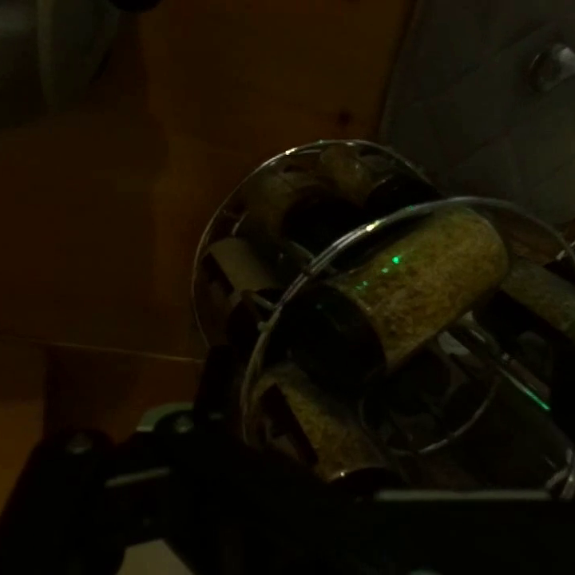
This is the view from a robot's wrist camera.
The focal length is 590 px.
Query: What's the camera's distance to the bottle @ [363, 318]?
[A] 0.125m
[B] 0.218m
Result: [B]
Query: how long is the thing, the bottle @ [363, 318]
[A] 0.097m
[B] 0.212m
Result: [A]
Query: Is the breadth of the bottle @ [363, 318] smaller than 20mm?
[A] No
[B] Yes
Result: [A]
